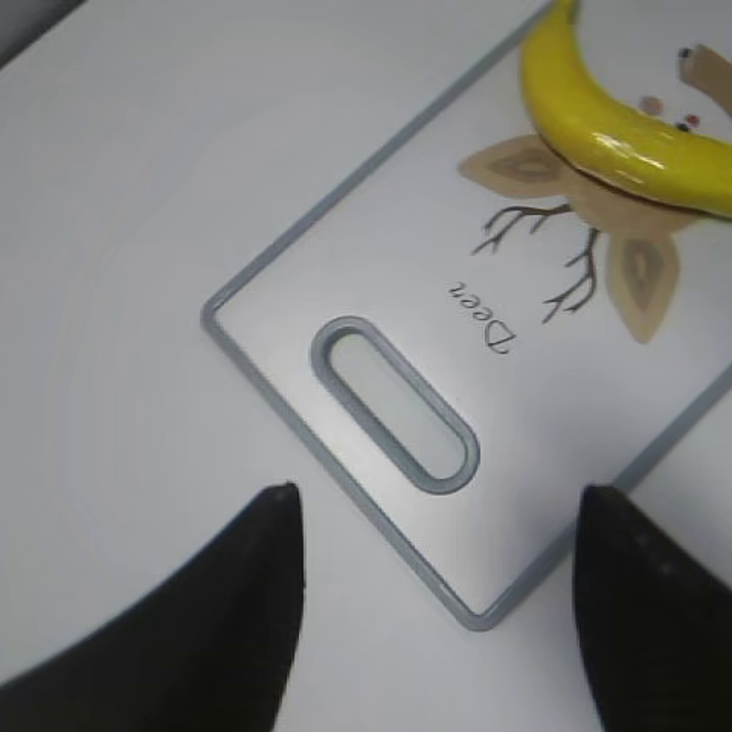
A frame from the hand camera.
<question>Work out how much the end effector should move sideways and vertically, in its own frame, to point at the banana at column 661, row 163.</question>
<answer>You'd move 0.112 m to the right and 0.026 m up.</answer>
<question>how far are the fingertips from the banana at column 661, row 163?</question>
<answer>The banana at column 661, row 163 is 0.296 m away.</answer>
